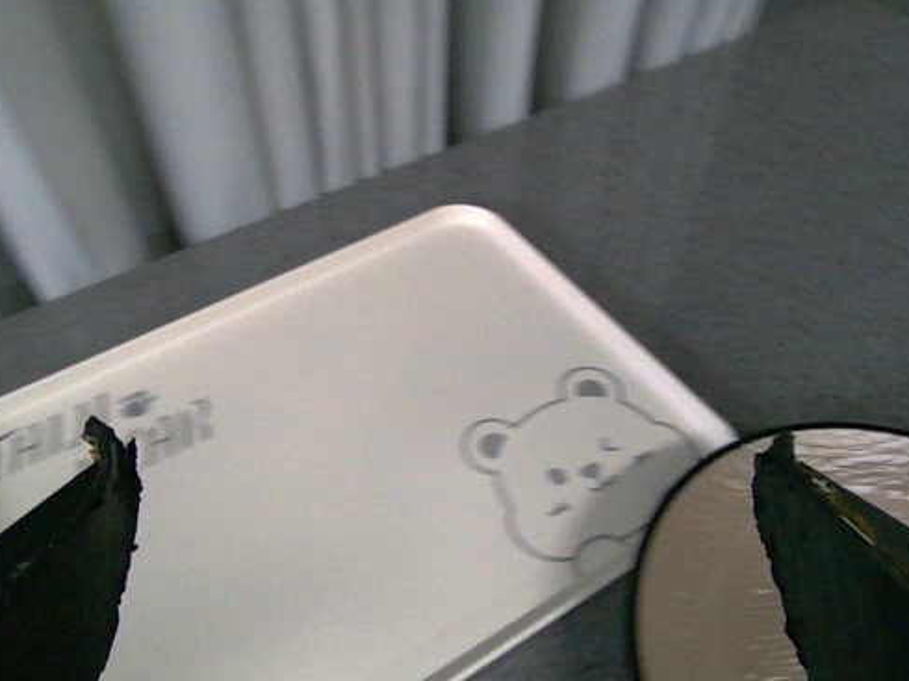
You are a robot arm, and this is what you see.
Q1. how far forward along the approach axis is the tray at [407, 448] relative to the finger tips
(Unit: centimetres) Leave out the unit.
A1. 24.5

